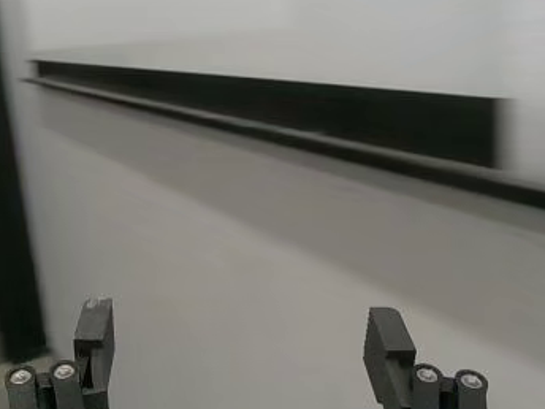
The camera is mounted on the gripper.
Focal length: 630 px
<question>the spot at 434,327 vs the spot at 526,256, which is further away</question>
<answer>The spot at 434,327.</answer>
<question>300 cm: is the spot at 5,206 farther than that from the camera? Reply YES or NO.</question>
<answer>NO.</answer>
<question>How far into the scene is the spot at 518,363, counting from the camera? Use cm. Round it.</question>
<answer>Roughly 44 cm.</answer>
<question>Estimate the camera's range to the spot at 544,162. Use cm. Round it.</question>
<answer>Roughly 37 cm.</answer>
